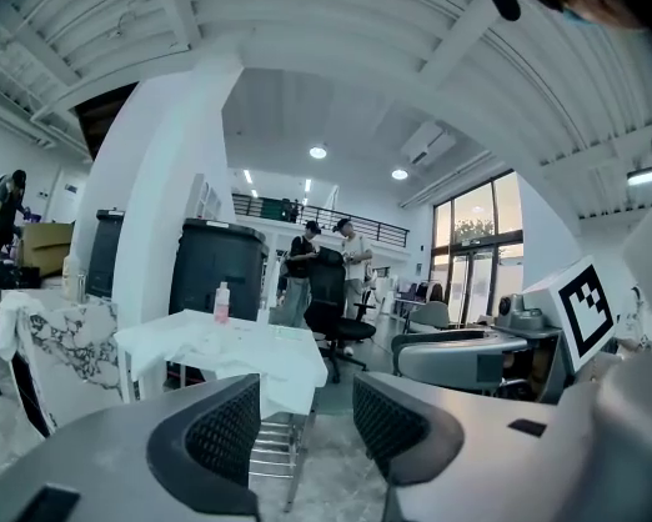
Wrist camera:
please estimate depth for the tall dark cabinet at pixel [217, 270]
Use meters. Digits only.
0.999
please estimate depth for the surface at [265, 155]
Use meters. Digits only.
5.672
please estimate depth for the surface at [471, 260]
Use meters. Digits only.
4.611
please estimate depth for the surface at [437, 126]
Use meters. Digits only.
3.933
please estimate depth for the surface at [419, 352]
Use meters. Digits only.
0.121
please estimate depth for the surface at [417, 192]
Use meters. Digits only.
6.305
